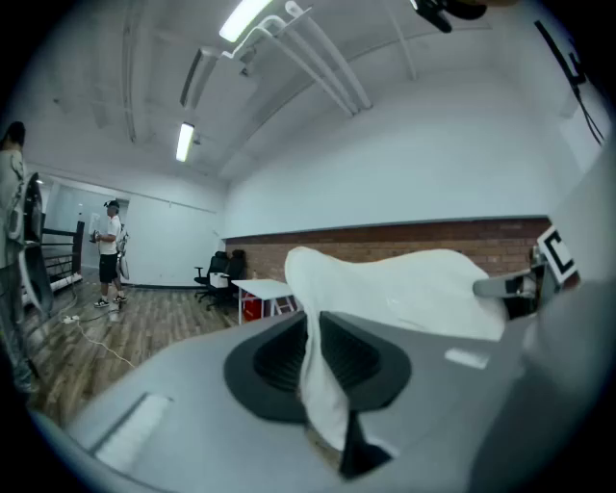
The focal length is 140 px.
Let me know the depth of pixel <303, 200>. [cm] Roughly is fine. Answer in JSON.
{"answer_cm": 165}
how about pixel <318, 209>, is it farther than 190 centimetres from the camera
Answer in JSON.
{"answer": false}
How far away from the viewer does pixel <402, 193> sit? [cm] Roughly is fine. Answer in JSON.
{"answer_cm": 97}
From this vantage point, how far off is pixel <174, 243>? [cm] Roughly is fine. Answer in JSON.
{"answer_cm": 272}
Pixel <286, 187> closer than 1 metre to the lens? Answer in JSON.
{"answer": false}
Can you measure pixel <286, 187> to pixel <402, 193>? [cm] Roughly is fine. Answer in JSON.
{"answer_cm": 145}
